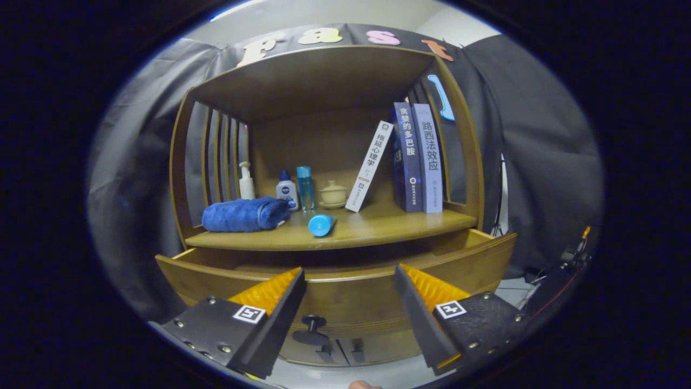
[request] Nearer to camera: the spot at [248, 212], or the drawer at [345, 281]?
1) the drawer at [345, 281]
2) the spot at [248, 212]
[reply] 1
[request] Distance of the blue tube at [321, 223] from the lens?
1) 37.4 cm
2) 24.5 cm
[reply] 2
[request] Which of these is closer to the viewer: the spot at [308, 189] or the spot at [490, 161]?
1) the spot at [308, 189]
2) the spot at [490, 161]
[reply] 1
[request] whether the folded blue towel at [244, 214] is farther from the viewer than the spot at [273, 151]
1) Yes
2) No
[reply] 2
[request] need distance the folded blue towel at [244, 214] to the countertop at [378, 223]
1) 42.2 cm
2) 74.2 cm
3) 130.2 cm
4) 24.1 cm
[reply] 4
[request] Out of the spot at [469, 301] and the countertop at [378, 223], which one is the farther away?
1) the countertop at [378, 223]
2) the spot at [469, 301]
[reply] 1
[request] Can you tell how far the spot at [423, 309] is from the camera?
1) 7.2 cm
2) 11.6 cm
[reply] 1
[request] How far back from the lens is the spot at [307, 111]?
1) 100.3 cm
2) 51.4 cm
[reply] 2
